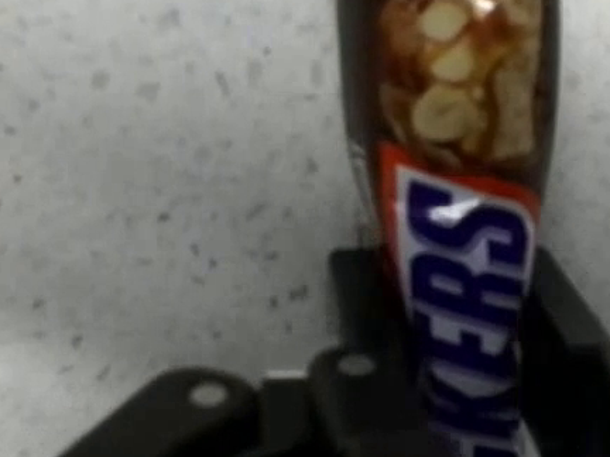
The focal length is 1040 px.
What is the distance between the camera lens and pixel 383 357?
0.134 metres

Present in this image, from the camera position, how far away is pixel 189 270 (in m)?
0.177

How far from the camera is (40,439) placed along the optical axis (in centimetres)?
18.4

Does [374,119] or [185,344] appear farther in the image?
[185,344]

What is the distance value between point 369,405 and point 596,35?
0.083 m

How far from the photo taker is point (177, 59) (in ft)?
0.535

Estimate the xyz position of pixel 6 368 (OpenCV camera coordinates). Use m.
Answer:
(-0.052, 0.024, 0.178)

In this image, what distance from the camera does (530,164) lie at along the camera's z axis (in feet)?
0.474

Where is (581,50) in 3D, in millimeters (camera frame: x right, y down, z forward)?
(45, -29, 172)

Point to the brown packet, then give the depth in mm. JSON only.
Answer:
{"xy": [453, 78], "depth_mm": 140}

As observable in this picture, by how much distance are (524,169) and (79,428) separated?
0.303 feet

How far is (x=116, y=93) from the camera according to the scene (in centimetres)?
16.4

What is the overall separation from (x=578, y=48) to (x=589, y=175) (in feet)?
0.074

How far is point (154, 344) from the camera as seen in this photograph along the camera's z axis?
0.181 meters

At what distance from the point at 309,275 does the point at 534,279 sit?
0.143 ft

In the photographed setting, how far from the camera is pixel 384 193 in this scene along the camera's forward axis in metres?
0.148
